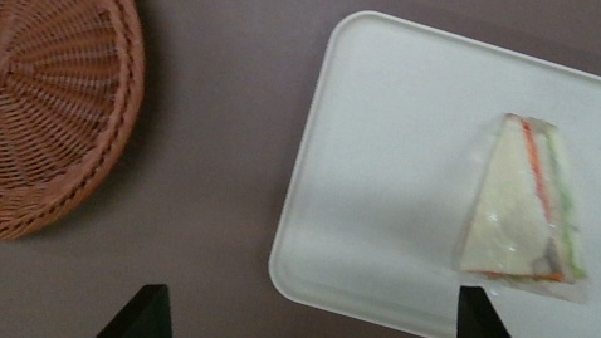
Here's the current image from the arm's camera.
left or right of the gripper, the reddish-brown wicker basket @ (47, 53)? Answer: Left
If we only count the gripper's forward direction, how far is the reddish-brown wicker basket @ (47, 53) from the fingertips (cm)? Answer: 27.7 cm
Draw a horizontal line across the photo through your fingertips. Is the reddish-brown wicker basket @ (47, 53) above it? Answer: Yes
